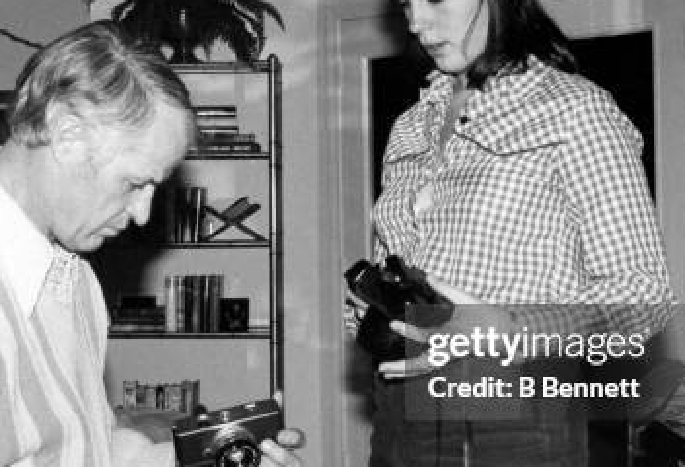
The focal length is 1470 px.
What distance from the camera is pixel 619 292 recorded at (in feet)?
5.78

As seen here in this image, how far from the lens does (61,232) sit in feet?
5.40

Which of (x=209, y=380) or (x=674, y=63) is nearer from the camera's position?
(x=674, y=63)

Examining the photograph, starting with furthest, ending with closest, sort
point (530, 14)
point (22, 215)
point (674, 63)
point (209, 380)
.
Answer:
1. point (209, 380)
2. point (674, 63)
3. point (530, 14)
4. point (22, 215)

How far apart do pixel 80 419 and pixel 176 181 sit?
3.84m

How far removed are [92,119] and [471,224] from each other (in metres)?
0.49

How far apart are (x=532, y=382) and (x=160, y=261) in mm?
3904

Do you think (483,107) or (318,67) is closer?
(483,107)

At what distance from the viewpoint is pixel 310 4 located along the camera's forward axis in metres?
5.53

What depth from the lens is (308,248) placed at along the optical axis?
5.55 meters

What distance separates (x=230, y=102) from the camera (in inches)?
217

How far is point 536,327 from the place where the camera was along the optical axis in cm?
177

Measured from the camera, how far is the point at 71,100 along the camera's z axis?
5.21ft

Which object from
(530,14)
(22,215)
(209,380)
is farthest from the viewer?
(209,380)

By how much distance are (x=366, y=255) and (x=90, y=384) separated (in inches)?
148

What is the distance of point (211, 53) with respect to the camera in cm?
540

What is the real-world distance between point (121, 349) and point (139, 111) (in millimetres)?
3980

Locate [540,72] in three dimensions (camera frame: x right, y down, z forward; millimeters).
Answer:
(246, -200, 1845)

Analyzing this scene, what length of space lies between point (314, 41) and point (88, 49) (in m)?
3.96

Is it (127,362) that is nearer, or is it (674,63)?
(674,63)

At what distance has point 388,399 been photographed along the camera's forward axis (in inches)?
71.4

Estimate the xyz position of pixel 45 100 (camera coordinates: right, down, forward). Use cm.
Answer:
(-32, -14, 159)

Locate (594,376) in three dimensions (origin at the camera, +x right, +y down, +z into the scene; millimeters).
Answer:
(320, 182, 1884)
